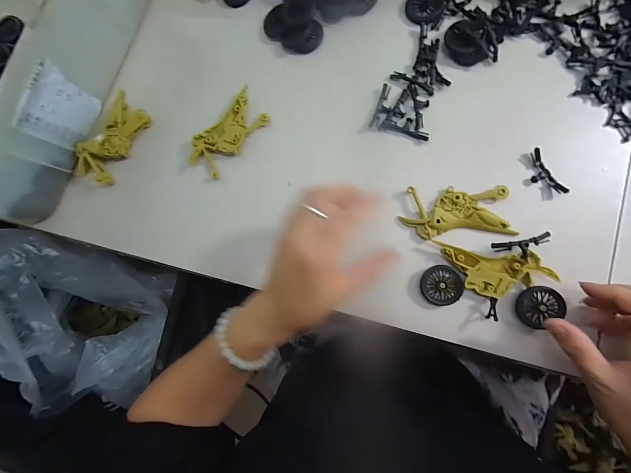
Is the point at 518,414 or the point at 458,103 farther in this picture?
the point at 518,414

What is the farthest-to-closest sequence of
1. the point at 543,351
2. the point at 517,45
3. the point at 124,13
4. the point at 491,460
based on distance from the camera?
1. the point at 491,460
2. the point at 124,13
3. the point at 517,45
4. the point at 543,351

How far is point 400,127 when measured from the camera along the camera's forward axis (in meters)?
0.299

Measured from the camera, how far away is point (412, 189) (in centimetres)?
28.4

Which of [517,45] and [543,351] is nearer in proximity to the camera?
[543,351]

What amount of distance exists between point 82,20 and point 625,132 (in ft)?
1.768

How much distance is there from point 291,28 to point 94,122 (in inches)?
10.02

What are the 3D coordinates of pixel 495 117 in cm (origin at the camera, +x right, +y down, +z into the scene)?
(18.2, -12.0, 29.0)

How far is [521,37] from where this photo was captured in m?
0.290

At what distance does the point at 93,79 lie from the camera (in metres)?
0.323

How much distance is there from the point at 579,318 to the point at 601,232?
8.3 cm

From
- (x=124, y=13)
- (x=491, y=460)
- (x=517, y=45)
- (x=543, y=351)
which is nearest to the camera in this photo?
(x=543, y=351)

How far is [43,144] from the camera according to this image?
11.90 inches

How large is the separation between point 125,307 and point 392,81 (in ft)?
1.666

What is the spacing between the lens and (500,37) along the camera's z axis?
290 mm

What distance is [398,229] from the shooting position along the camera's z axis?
0.290 m

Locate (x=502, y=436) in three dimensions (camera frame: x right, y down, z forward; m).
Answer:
(0.262, 0.280, 0.401)

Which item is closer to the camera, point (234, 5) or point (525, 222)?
point (525, 222)

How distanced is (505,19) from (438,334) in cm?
32.4

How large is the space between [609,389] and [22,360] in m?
0.669

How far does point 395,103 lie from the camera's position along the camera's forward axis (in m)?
0.301

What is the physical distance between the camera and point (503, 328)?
0.883 feet

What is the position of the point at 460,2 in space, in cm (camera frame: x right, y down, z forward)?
(15.2, -24.7, 30.2)
